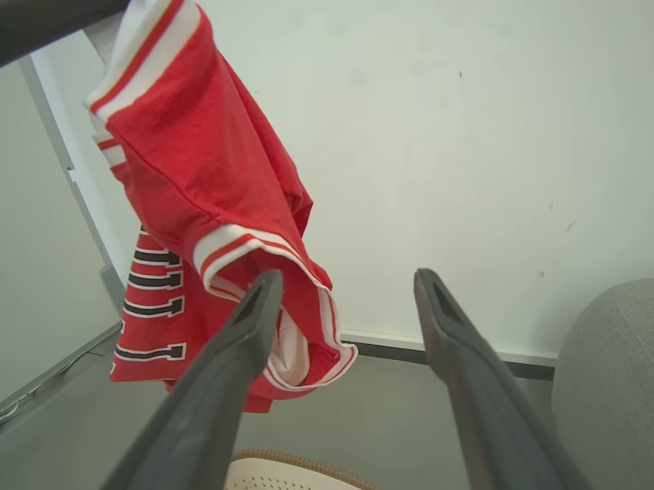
the surface at (419, 261) range from camera: 63.6 centimetres
direct distance the surface at (274, 237)–the surface at (128, 72): 8.2 centimetres
viewer distance to the surface at (159, 266): 16.2 centimetres
closest to lens, the surface at (274, 237) or the surface at (403, 207): The surface at (274, 237)
